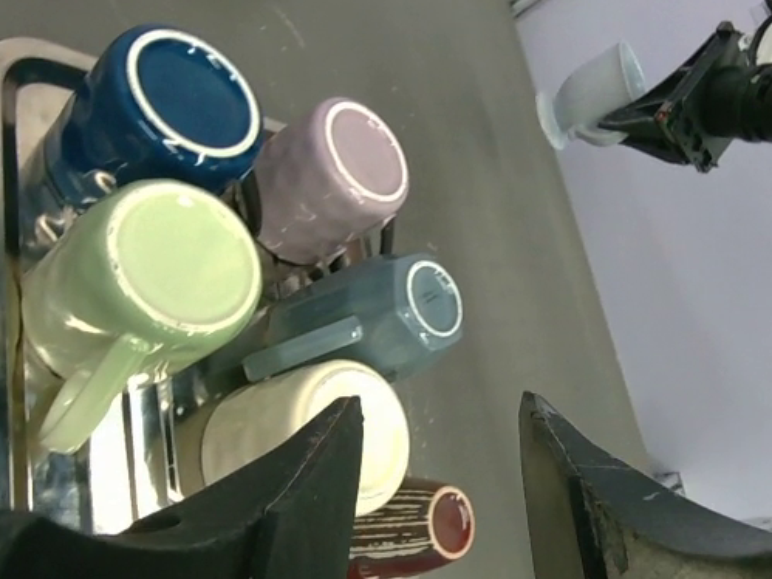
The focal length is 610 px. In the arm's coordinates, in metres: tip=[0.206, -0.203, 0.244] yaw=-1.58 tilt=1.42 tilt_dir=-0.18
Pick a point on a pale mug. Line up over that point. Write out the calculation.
Pale mug: pixel (150, 284)
Going straight down, the gripper lands at: (93, 520)
Error right in the picture ≈ -0.030 m, after correcting for the viewing angle (in raw pixels, the point is right of the landing spot)
Error up in the picture ≈ 0.083 m
Picture right, in the arm's axes = (cos(yaw), sin(yaw)) = (cos(-1.58), sin(-1.58)) = (-0.009, -1.000)
Picture up, in the arm's axes = (-sin(yaw), cos(yaw)) = (1.000, -0.009)
Move = error right × picture right + error up × picture up = -0.030 × (-0.009, -1.000) + 0.083 × (1.000, -0.009) = (0.083, 0.029) m
Goal = tip + move = (0.206, -0.203) + (0.083, 0.029) = (0.289, -0.174) m
Distance to move = √(0.083² + 0.029²) = 0.088 m
Lined up to begin with (within 0.02 m)? 0.088 ≥ 0.02, so no
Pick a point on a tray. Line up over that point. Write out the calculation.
Tray: pixel (136, 466)
Going straight down, the gripper lands at: (93, 520)
Error right in the picture ≈ 0.015 m
Error up in the picture ≈ 0.029 m
Picture right, in the arm's axes = (cos(yaw), sin(yaw)) = (cos(-1.58), sin(-1.58)) = (-0.009, -1.000)
Picture up, in the arm's axes = (-sin(yaw), cos(yaw)) = (1.000, -0.009)
Move = error right × picture right + error up × picture up = 0.015 × (-0.009, -1.000) + 0.029 × (1.000, -0.009) = (0.029, -0.015) m
Goal = tip + move = (0.206, -0.203) + (0.029, -0.015) = (0.235, -0.218) m
Distance to move = √(0.029² + (-0.015)²) = 0.033 m
Lined up to begin with (within 0.02 m)? 0.033 ≥ 0.02, so no
